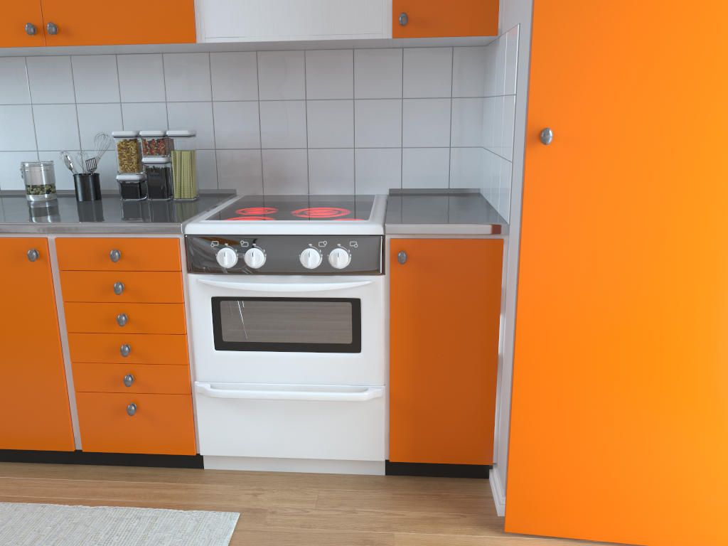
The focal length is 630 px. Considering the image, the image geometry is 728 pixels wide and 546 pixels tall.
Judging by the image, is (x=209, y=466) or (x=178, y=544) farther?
(x=209, y=466)

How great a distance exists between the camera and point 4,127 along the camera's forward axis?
102 inches

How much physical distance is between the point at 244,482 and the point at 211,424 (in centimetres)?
22

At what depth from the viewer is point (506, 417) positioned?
73.8 inches

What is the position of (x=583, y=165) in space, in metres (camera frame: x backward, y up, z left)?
(-1.53, 0.24, -0.58)

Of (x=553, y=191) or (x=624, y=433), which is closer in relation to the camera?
(x=553, y=191)

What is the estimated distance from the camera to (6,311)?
2044 mm

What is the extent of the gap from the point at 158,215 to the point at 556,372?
1.32 m

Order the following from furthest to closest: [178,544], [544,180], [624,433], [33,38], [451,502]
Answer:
[33,38], [451,502], [178,544], [624,433], [544,180]

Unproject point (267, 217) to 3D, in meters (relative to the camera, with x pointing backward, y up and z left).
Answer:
(-2.01, 0.16, 0.25)

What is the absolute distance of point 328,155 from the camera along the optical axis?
250 centimetres

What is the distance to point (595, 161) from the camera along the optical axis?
152 centimetres

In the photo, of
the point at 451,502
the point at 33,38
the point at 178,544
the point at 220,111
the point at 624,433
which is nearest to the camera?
the point at 624,433

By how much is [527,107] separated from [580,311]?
54cm

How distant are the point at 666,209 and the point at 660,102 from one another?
253 millimetres

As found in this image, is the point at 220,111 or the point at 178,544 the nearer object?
the point at 178,544

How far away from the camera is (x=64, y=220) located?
6.58ft

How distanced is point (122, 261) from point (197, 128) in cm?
77

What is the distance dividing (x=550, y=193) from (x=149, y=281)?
1219 mm

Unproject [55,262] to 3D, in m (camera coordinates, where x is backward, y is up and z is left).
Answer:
(-2.00, 0.01, 0.92)

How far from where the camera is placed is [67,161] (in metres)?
2.36

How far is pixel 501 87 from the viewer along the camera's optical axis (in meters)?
1.98

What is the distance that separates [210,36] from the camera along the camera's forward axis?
209 centimetres
